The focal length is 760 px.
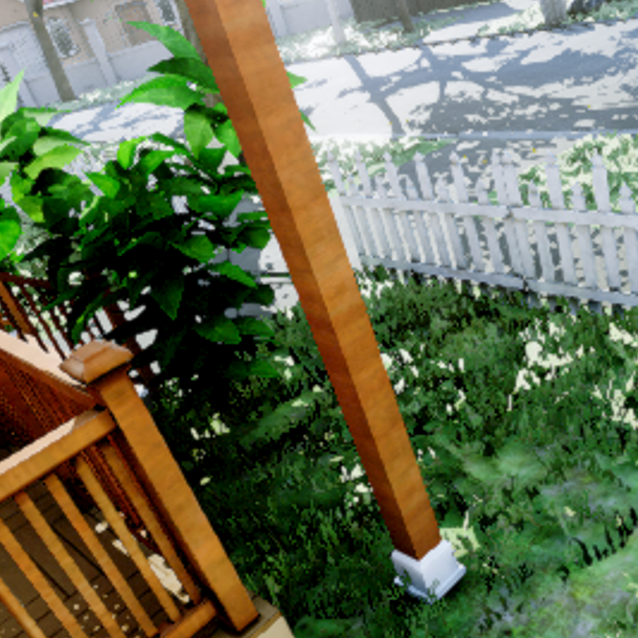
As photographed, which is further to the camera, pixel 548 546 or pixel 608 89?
pixel 608 89

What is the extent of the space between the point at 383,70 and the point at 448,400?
50.7ft

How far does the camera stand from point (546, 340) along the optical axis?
4.97 meters

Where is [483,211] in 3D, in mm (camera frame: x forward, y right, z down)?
(5713, 1263, -791)

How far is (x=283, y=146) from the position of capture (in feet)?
8.63

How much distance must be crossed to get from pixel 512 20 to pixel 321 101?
575 centimetres

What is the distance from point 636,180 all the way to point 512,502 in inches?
199

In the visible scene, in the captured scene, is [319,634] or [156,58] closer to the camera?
[319,634]

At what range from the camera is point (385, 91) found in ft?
53.7

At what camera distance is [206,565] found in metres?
2.46

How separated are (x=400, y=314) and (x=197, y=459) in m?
2.12

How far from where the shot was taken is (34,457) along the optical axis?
2126mm

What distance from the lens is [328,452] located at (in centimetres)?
480

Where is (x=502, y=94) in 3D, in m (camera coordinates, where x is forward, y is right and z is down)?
(13.11, 3.20, -3.78)

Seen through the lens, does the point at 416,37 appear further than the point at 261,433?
Yes

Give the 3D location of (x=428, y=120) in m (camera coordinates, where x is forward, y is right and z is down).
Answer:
(13.02, 1.92, -3.27)

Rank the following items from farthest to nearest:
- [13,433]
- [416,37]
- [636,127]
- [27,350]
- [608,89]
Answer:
[416,37]
[608,89]
[636,127]
[13,433]
[27,350]

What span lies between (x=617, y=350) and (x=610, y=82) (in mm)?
8361

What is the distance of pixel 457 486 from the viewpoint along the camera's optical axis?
408 cm

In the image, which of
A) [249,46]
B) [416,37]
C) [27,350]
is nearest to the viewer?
[249,46]

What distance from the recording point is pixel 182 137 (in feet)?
61.6

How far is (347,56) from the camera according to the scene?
23276 millimetres

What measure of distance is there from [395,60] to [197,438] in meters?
16.3
